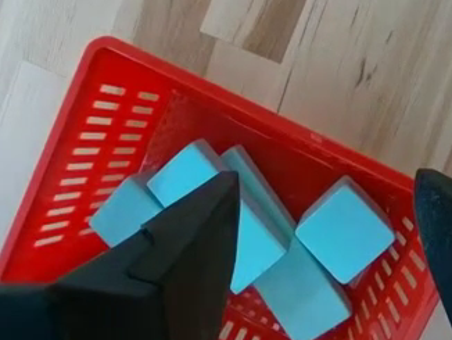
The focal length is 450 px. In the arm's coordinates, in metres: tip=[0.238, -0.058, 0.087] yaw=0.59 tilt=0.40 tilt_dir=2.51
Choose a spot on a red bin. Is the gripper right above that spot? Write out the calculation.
Red bin: pixel (82, 161)
Going straight down, the gripper lands at: (346, 164)
Gap right in the image: about -0.108 m
Gap up in the image: about 0.002 m
Image right, in the arm's axes = (cos(yaw), sin(yaw)) = (cos(0.59), sin(0.59)) = (0.831, 0.556)
Image up, in the arm's axes = (-sin(yaw), cos(yaw)) = (-0.556, 0.831)
Move = gap right * image right + gap up * image up = -0.108 * (0.831, 0.556) + 0.002 * (-0.556, 0.831) = (-0.091, -0.058) m
Goal = tip + move = (0.238, -0.058) + (-0.091, -0.058) = (0.147, -0.116) m
Length of the move = sqrt((-0.091)^2 + (-0.058)^2) = 0.108 m
Lined up (within 0.02 m)? 0.108 >= 0.02, so no
